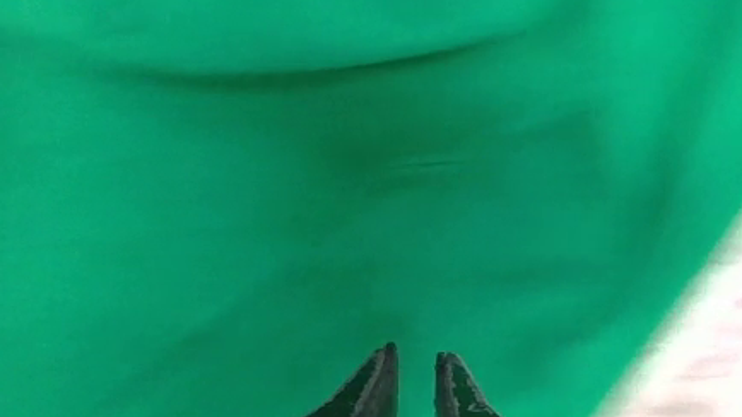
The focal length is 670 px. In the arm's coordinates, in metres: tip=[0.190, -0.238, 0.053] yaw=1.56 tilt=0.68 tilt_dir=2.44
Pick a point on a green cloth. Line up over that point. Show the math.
Green cloth: at (462, 111)
Going straight down, the gripper lands at: (346, 293)
Error right in the picture: about 0.033 m
Error up in the picture: about 0.048 m
Picture right, in the arm's axes = (cos(yaw), sin(yaw)) = (cos(1.56), sin(1.56)) = (0.011, 1.000)
Picture up, in the arm's axes = (-sin(yaw), cos(yaw)) = (-1.000, 0.011)
Move = error right * picture right + error up * picture up = 0.033 * (0.011, 1.000) + 0.048 * (-1.000, 0.011) = (-0.048, 0.034) m
New position = tip + move = (0.190, -0.238) + (-0.048, 0.034) = (0.142, -0.204) m
Distance to move = sqrt((-0.048)^2 + 0.034^2) = 0.059 m
Lined up before moving (within 0.02 m)? 0.059 >= 0.02, so no
